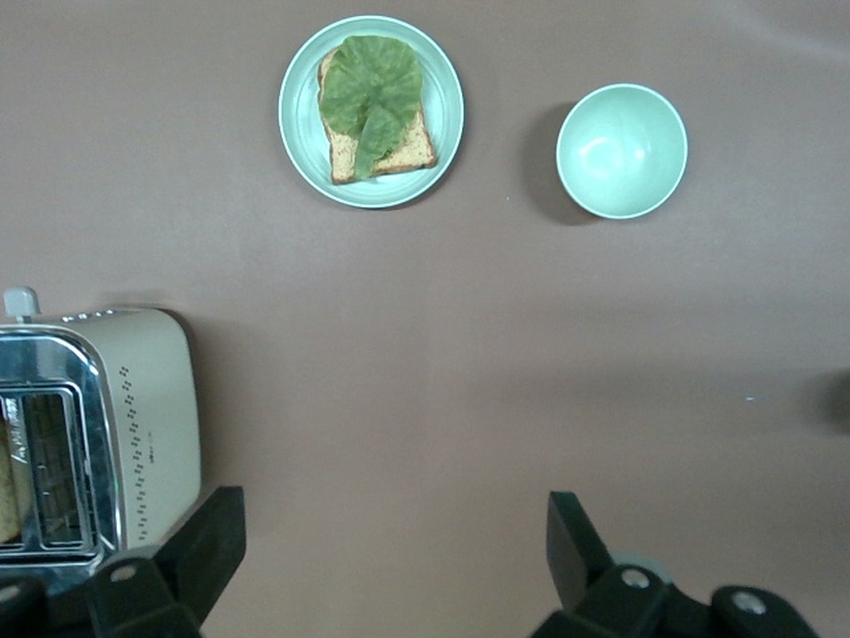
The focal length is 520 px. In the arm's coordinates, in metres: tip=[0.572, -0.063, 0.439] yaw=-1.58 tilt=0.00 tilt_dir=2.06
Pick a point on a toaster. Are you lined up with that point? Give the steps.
Toaster: pixel (98, 427)
Spot straight below the gripper: (421, 344)
Gap right in the image ~ -0.273 m
Gap up in the image ~ -0.045 m
Image right, in the arm's axes = (cos(yaw), sin(yaw)) = (cos(-1.58), sin(-1.58)) = (-0.009, -1.000)
Image up, in the arm's axes = (-sin(yaw), cos(yaw)) = (1.000, -0.009)
Move = gap right * image right + gap up * image up = -0.273 * (-0.009, -1.000) + (-0.045) * (1.000, -0.009) = (-0.043, 0.273) m
Target = tip + move = (0.572, -0.063) + (-0.043, 0.273) = (0.529, 0.210) m
Length of the move = sqrt((-0.043)**2 + 0.273**2) = 0.276 m
Lined up (within 0.02 m)? 0.276 >= 0.02, so no
